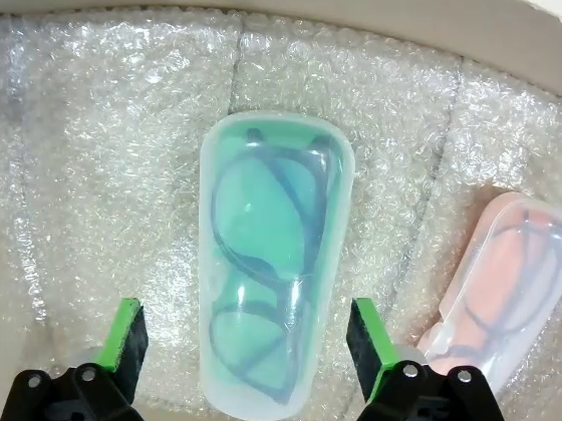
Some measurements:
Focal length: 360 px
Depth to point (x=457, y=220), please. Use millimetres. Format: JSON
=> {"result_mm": 160}
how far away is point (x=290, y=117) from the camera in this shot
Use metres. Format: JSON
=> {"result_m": 0.144}
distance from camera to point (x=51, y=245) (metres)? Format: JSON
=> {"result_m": 0.181}
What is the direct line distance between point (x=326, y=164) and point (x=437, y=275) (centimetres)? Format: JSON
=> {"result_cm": 8.4}
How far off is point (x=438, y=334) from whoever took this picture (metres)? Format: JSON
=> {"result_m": 0.164}
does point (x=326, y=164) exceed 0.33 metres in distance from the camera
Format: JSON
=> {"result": false}
